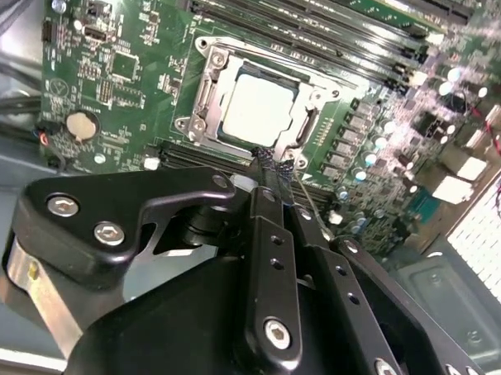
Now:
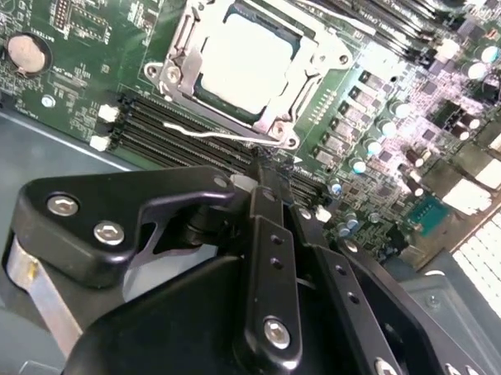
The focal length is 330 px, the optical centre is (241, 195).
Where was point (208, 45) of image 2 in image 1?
[225, 99]
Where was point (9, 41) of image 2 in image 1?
[66, 118]
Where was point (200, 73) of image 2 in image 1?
[221, 121]
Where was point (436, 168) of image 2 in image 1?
[425, 166]
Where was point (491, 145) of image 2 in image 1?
[467, 144]
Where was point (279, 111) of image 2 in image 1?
[288, 141]
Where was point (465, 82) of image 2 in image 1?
[438, 96]
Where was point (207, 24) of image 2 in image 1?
[223, 84]
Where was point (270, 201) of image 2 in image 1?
on the gripper
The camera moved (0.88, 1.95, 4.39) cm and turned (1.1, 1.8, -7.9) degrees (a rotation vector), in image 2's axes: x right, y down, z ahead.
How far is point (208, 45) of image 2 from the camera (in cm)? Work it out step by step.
Match in image 1: (225, 99)
Lens distortion: small
Without the rotation = (225, 99) rotated by (-1.1, -1.8, 7.9) degrees = (228, 104)
Parallax in y = 104 − 45 = 59 px
Pixels from centre = 104 − 195 = -91 px
Depth = (focal length × move down − pixels from centre × move ahead) / parallax = (330 × 1.95 − (-91) × 4.39) / 59 = (643.5 − (-399.49)) / 59 = 1042.99 / 59 = 17.7 cm
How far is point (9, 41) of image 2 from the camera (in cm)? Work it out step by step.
Match in image 1: (66, 118)
Lens distortion: small
Without the rotation = (66, 118) rotated by (-1.1, -1.8, 7.9) degrees = (65, 99)
Parallax in y = 99 − 41 = 58 px
Pixels from centre = 99 − 195 = -96 px
Depth = (focal length × move down − pixels from centre × move ahead) / parallax = (330 × 1.95 − (-96) × 4.39) / 58 = (643.5 − (-421.44)) / 58 = 1064.94 / 58 = 18.4 cm
